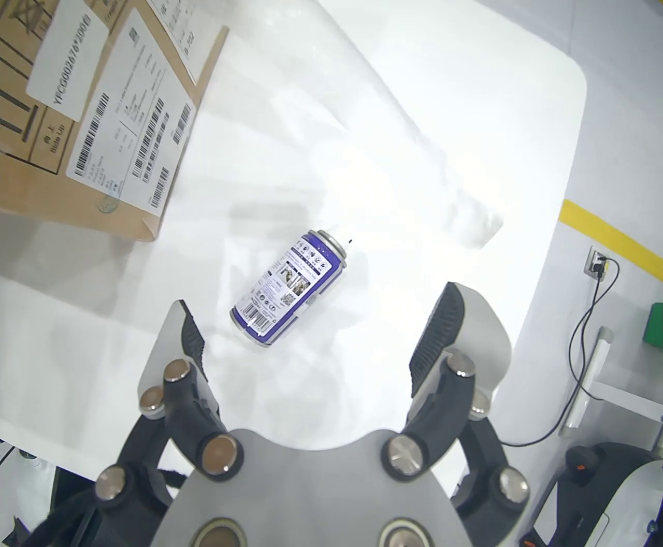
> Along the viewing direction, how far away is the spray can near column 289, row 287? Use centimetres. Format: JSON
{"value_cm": 18.6}
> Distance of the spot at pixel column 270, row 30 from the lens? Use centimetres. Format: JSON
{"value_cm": 21.8}
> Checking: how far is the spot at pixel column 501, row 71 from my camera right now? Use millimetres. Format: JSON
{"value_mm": 238}
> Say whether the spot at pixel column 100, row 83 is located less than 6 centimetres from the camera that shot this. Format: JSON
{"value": false}
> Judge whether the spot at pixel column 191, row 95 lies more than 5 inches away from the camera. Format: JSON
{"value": true}
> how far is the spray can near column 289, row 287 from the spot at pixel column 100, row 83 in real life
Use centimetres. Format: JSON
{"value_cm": 15.5}
